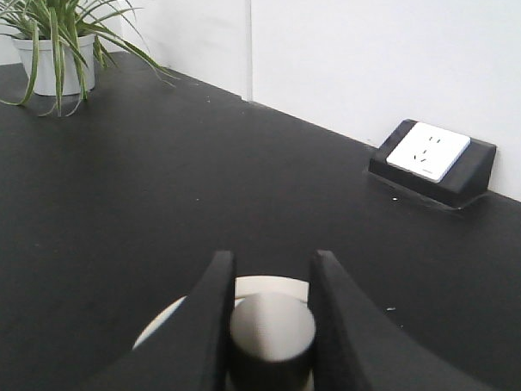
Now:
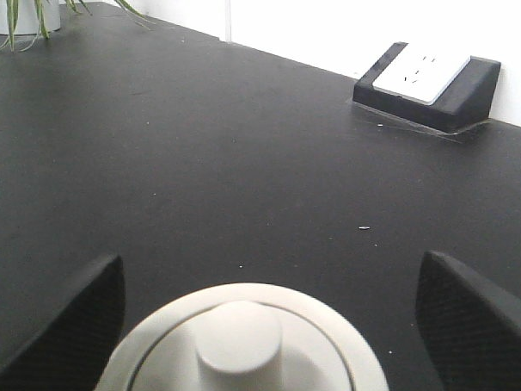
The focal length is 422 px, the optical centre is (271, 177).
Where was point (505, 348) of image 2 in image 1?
on the gripper
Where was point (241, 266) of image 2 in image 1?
hidden
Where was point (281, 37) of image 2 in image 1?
[299, 101]
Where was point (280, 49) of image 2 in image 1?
[298, 111]
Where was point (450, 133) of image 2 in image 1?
[454, 207]
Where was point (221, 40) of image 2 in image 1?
[243, 99]
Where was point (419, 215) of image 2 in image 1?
[434, 295]
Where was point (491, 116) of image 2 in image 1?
[489, 188]
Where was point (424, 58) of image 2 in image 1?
[430, 138]
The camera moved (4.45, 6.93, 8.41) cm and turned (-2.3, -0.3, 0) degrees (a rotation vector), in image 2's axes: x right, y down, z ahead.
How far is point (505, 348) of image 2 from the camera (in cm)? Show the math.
Match in image 1: it moves with the camera, so can't triangulate
Depth by eye ≈ 7.8 cm
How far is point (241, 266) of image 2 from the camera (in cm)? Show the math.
Match in image 1: hidden, so can't triangulate
Depth by eye ≈ 28.5 cm
